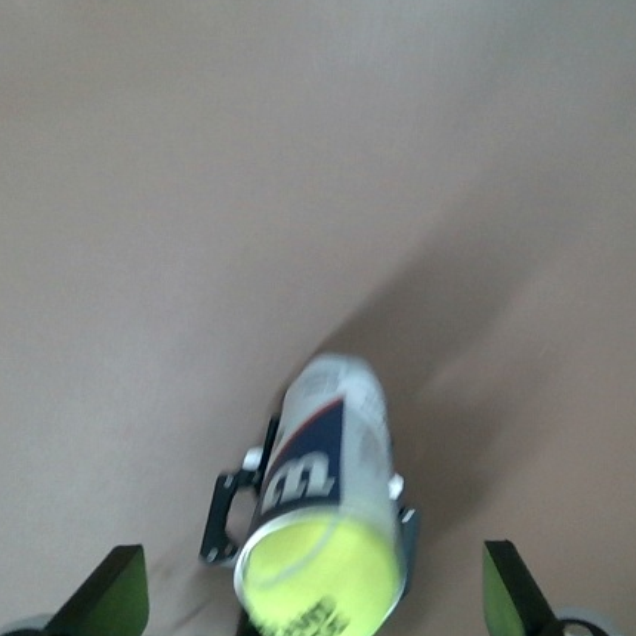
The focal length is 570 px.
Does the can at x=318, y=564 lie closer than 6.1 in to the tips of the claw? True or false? True
